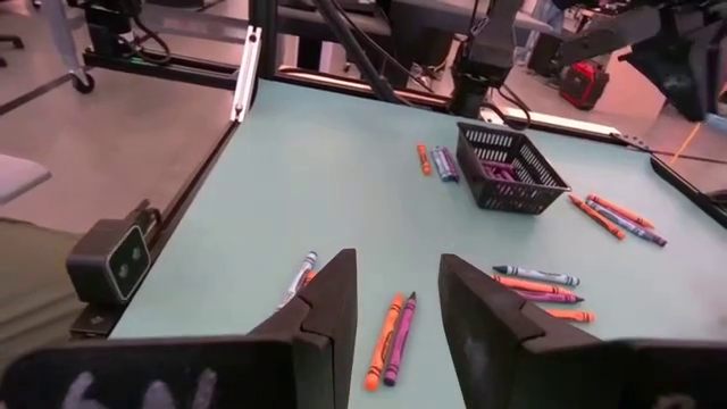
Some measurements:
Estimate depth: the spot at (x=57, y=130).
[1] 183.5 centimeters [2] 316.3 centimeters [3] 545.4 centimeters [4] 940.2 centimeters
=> 1
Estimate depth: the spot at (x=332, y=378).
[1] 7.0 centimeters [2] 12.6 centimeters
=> 1
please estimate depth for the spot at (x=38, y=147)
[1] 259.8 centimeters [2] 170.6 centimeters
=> 2
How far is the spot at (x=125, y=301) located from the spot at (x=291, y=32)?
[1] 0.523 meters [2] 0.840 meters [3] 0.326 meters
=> 2
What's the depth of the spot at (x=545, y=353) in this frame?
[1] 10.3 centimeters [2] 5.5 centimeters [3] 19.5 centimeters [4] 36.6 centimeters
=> 2
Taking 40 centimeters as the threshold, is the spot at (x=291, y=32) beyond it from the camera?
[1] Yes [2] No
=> 1
